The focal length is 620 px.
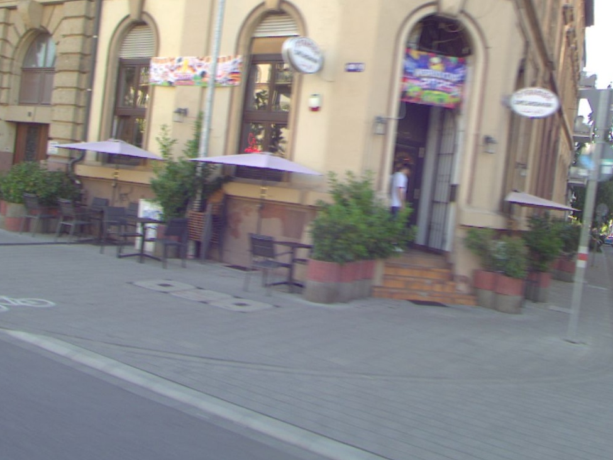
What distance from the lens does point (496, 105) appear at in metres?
11.4

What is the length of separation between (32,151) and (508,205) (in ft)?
42.0

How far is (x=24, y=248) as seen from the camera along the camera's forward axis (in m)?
11.9

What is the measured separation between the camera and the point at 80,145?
14.1 meters

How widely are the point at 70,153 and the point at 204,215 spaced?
17.3 ft

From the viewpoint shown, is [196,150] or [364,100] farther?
[196,150]

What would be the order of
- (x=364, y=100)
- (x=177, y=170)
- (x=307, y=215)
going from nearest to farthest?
1. (x=364, y=100)
2. (x=307, y=215)
3. (x=177, y=170)

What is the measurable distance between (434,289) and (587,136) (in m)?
30.2

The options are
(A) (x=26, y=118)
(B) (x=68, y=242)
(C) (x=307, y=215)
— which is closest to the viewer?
(C) (x=307, y=215)

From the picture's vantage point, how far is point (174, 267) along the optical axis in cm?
1141

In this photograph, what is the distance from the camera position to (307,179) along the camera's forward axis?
38.1 ft

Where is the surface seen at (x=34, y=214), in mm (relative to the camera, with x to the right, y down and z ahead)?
(-6059, -338, 14222)

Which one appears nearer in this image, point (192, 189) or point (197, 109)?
point (192, 189)

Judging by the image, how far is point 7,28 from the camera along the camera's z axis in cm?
1741

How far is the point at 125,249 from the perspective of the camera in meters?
13.3

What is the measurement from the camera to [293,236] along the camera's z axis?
11743mm

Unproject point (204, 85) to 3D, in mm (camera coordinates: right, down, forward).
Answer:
(-2123, -2921, 13067)

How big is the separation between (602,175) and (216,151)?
7452mm

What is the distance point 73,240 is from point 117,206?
1.32 m

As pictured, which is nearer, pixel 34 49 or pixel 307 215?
pixel 307 215

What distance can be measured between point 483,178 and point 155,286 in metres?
6.15

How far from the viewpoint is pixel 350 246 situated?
9643mm

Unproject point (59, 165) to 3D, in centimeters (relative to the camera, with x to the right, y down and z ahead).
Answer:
(-604, -153, 1555)
